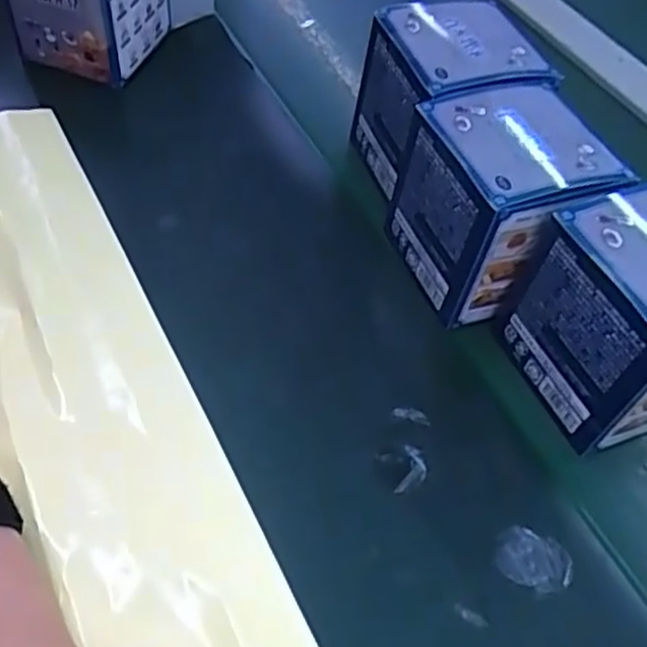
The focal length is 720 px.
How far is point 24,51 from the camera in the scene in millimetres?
473

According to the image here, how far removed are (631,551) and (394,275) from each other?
0.181 m

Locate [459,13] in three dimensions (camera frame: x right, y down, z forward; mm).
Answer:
(80, -182, 424)

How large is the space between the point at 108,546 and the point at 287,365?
13.9cm

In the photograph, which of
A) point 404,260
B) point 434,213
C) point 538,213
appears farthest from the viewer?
point 404,260

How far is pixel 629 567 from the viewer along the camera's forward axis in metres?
0.335

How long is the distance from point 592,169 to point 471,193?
60 millimetres

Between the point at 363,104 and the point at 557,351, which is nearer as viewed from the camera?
the point at 557,351

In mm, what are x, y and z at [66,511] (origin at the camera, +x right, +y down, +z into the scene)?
(-107, 79, 297)

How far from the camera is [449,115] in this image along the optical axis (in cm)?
36.4

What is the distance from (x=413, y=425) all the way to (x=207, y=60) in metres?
0.310

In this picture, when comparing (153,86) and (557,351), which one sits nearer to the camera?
(557,351)

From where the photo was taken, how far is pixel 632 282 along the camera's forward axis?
0.313 meters

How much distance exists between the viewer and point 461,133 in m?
0.359

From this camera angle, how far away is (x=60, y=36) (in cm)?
46.2

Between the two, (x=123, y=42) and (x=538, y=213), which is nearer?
(x=538, y=213)

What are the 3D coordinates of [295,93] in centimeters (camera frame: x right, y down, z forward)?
(-3.9, -31.3, 97.2)

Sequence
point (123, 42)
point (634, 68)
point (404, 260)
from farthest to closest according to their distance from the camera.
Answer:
point (634, 68) > point (123, 42) > point (404, 260)

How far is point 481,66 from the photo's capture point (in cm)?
39.6

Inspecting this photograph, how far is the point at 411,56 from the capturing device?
0.397m

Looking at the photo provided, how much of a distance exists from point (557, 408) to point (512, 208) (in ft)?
0.342

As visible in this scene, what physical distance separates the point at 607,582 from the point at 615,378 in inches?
3.48

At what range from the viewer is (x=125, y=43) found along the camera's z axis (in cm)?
47.9
